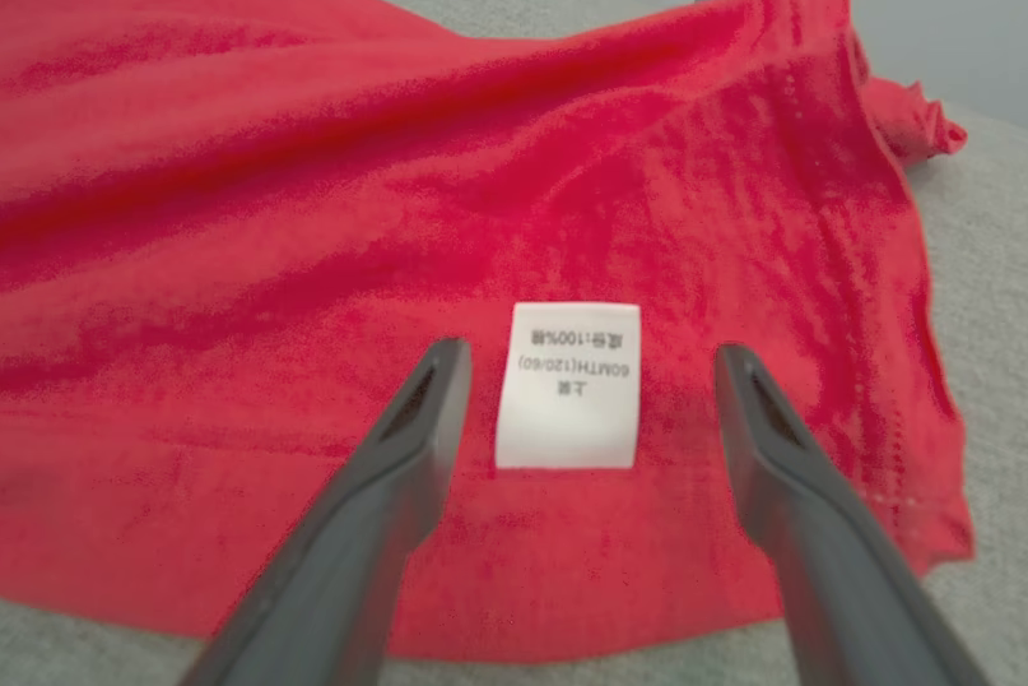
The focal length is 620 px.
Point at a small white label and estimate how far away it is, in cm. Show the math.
Position in the image: (558, 328)
Endpoints: (566, 467), (571, 304)
Apparent size = sqrt((571 - 566)**2 + (467 - 304)**2) = 163 px
True size ~ 3.0 cm
Depth = focal length * true size / apparent size = 620 * 3.0 / 163 = 11.4 cm
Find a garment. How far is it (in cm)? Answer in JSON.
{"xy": [173, 184], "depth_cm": 12.5}
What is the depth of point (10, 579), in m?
0.10
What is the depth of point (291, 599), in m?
0.06
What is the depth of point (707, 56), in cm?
16.7
